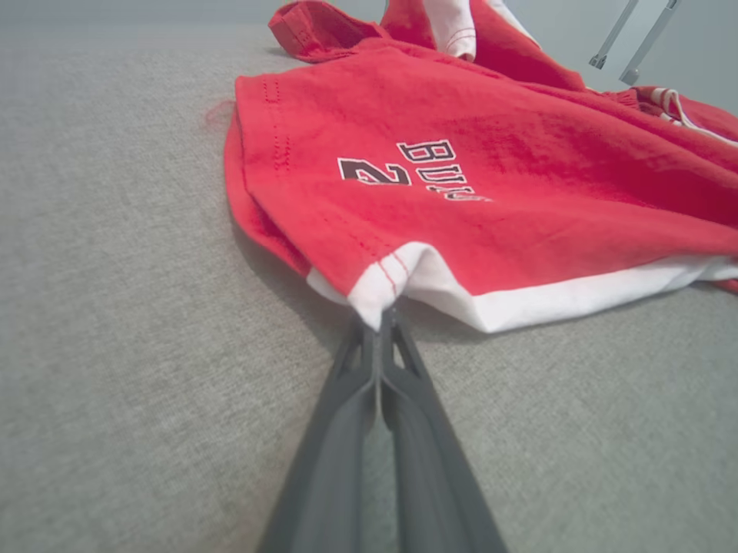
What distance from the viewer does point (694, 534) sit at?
110 millimetres

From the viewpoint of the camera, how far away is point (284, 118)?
166 millimetres

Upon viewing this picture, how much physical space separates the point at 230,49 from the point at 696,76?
1.342 meters

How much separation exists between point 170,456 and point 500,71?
0.864 feet

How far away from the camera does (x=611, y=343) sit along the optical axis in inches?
5.73

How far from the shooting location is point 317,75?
0.594ft

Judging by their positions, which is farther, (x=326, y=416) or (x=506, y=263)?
(x=506, y=263)

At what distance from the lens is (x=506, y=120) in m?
0.184

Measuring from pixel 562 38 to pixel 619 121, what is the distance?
3.746 feet

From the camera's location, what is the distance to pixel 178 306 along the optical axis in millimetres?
108

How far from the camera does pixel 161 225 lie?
12.5 centimetres

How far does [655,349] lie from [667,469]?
0.170ft

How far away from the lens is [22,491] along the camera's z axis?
0.241 feet

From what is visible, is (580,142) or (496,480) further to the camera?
(580,142)

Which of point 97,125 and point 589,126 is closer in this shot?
point 97,125

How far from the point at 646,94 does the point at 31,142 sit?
0.424 metres

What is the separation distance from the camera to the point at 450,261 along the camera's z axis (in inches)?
5.51

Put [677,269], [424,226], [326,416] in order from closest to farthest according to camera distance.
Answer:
1. [326,416]
2. [424,226]
3. [677,269]

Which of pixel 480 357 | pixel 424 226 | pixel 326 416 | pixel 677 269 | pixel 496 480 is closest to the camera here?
pixel 326 416

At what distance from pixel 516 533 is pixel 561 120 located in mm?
179

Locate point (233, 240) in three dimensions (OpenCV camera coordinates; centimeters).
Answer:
(-4.5, -1.2, 12.8)

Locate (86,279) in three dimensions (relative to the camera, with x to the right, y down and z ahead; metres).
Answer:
(-0.079, 0.001, 0.106)

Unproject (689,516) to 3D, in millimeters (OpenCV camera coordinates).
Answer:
(107, 80, 113)
